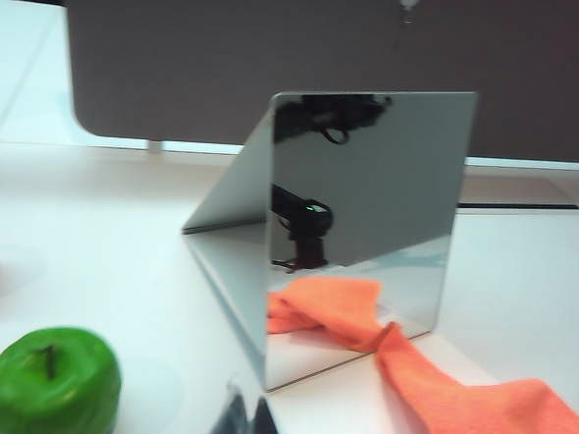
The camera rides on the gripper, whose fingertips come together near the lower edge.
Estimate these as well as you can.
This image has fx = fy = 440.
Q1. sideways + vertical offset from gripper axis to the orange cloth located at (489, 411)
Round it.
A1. 15cm right; 19cm down

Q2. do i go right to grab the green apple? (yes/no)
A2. no

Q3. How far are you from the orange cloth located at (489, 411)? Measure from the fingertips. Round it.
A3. 29cm

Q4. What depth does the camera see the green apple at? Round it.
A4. 26cm

